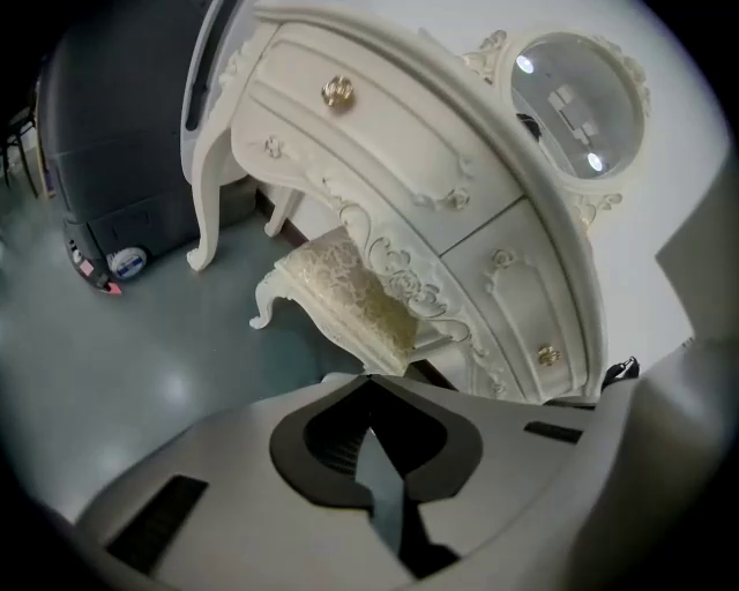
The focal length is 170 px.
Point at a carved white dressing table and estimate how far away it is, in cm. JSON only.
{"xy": [404, 151], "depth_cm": 14.8}
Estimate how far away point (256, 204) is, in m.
0.762
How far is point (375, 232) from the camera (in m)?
0.207
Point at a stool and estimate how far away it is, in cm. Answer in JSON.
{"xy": [346, 299], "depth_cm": 34.4}
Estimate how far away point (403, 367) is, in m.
0.375
